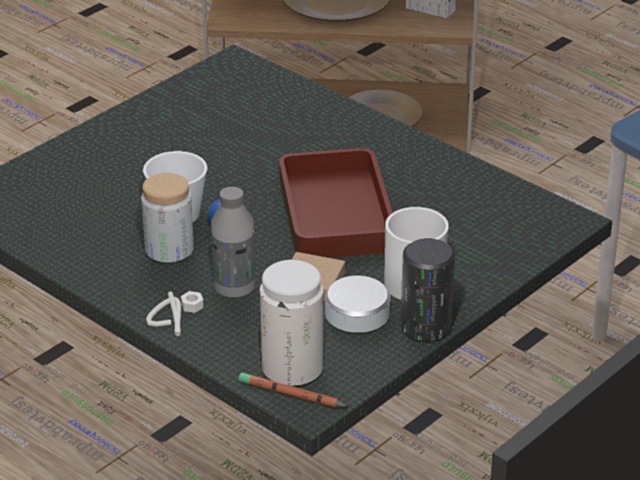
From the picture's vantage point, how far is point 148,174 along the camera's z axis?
2.564 metres

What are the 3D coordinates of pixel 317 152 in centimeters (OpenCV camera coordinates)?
(-0.4, -12.6, 266.1)

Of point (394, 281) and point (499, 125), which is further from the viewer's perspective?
point (499, 125)

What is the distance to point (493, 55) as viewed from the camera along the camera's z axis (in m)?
4.352

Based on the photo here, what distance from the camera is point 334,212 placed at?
2.594m

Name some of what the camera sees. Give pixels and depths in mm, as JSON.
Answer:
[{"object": "nut", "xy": [192, 302], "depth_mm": 2407}]

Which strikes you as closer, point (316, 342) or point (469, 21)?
point (316, 342)

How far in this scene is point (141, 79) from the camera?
13.983 feet

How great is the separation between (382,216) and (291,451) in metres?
0.765

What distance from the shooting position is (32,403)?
332.6 cm

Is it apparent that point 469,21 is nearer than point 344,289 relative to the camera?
No

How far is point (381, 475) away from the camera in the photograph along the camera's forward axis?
317.1 centimetres

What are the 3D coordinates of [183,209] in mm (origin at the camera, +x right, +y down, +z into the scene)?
(-182, -41, 2455)

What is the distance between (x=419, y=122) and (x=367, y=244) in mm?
1599

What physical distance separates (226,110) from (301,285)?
2.194 ft

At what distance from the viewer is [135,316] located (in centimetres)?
240.5

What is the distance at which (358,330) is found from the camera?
2.368m

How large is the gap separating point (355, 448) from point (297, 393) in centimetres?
98.3
